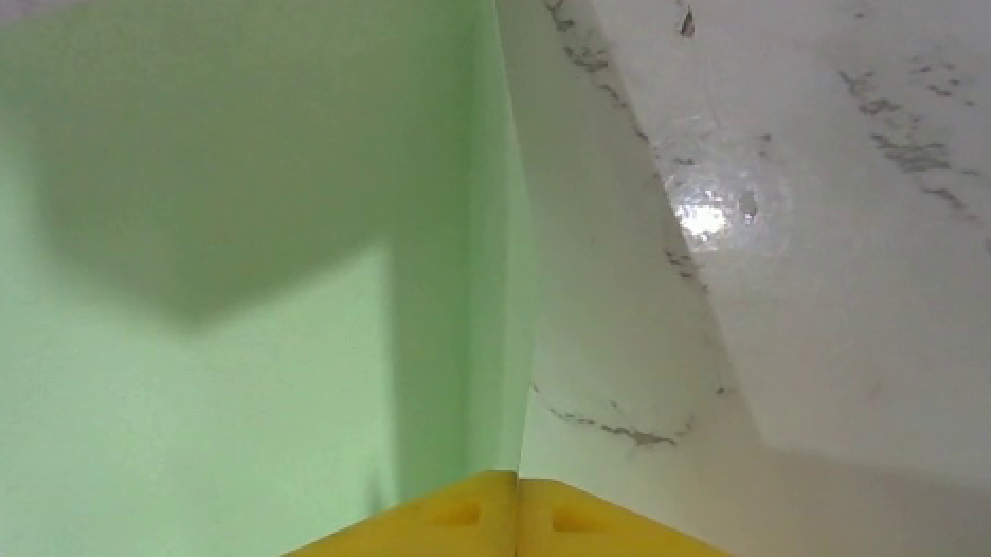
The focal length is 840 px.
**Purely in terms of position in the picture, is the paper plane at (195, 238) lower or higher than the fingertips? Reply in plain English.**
In the picture, the paper plane at (195, 238) appears higher than the fingertips.

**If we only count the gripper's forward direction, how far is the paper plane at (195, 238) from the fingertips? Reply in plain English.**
The axial distance from the jaws to the paper plane at (195, 238) is 1.1 in.

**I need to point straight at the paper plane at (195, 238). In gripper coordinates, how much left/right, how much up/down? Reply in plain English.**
In the gripper's frame, pointing the fingers straight at the paper plane at (195, 238) calls for a shift of 1.7 in left and 0.8 in up.

